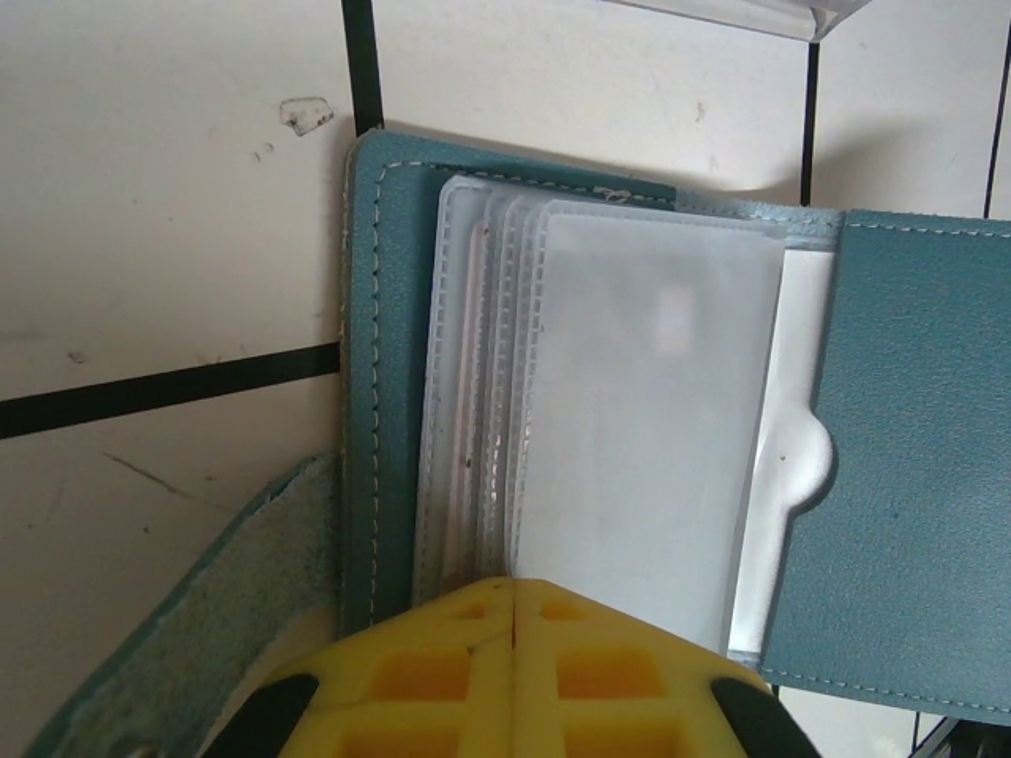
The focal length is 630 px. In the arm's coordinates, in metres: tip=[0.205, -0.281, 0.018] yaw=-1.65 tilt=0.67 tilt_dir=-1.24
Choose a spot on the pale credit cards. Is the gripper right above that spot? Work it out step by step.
Pale credit cards: pixel (650, 427)
Spot straight below the gripper: (472, 580)
Error right in the image ≈ 0.020 m
Error up in the image ≈ 0.028 m
Image right, in the arm's axes = (cos(yaw), sin(yaw)) = (cos(-1.65), sin(-1.65)) = (-0.079, -0.997)
Image up, in the arm's axes = (-sin(yaw), cos(yaw)) = (0.997, -0.079)
Move = error right × image right + error up × image up = 0.020 × (-0.079, -0.997) + 0.028 × (0.997, -0.079) = (0.026, -0.022) m
New position = tip + move = (0.205, -0.281) + (0.026, -0.022) = (0.231, -0.303) m
Length of the move = √(0.026² + (-0.022)²) = 0.034 m
Lined up (within 0.02 m)? 0.034 ≥ 0.02, so no
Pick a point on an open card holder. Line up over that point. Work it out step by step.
Open card holder: pixel (917, 458)
Spot straight below the gripper: (472, 580)
Error right in the image ≈ 0.070 m
Error up in the image ≈ 0.017 m
Image right, in the arm's axes = (cos(yaw), sin(yaw)) = (cos(-1.65), sin(-1.65)) = (-0.079, -0.997)
Image up, in the arm's axes = (-sin(yaw), cos(yaw)) = (0.997, -0.079)
Move = error right × image right + error up × image up = 0.070 × (-0.079, -0.997) + 0.017 × (0.997, -0.079) = (0.011, -0.071) m
New position = tip + move = (0.205, -0.281) + (0.011, -0.071) = (0.216, -0.352) m
Length of the move = √(0.011² + (-0.071)²) = 0.072 m
Already lined up (within 0.02 m)? 0.072 ≥ 0.02, so no
